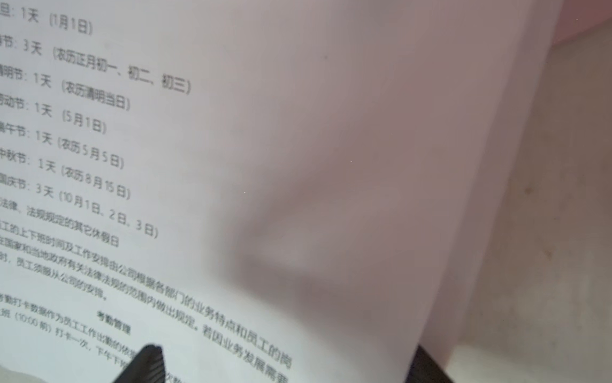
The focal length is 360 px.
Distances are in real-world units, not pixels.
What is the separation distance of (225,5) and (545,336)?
116mm

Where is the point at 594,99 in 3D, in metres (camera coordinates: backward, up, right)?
(-0.084, 0.019, 0.063)

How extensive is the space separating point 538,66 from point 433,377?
68 mm

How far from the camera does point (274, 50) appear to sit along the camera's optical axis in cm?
8.9

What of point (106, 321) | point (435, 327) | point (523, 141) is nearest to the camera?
point (523, 141)

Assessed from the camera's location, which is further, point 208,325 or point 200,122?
point 208,325

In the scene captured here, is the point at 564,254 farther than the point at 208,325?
No

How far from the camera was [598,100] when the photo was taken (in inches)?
3.29

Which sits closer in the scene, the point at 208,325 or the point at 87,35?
the point at 87,35

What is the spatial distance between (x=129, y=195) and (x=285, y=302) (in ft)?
0.201

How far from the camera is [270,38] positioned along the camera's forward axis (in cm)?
8.8

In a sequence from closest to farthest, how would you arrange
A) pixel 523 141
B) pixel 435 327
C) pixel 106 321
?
pixel 523 141 → pixel 435 327 → pixel 106 321

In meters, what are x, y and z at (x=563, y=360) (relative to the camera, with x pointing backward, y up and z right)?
(-0.104, -0.040, 0.067)

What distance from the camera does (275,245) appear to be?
0.367 ft

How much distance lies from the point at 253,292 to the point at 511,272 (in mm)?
74

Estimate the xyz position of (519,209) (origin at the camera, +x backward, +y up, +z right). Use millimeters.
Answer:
(-95, -4, 53)

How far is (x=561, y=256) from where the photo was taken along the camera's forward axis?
96 mm

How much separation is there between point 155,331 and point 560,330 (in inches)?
5.01

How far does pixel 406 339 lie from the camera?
0.113m

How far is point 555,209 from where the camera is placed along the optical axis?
0.305 feet

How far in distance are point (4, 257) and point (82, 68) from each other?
92mm

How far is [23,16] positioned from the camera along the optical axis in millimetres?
104

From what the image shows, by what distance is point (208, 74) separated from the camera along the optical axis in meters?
0.095
